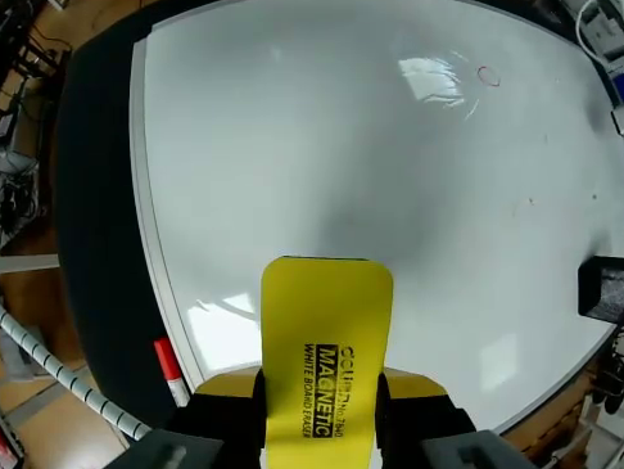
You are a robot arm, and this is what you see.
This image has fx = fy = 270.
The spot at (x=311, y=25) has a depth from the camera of 8.6 in.
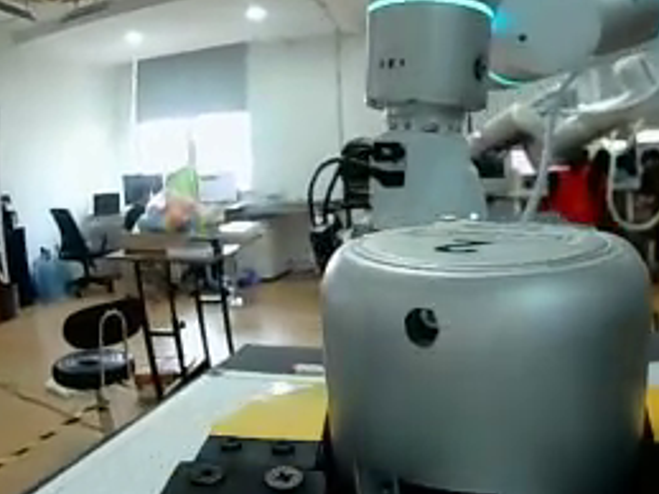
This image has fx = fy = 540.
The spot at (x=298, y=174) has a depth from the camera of 209.0 in.
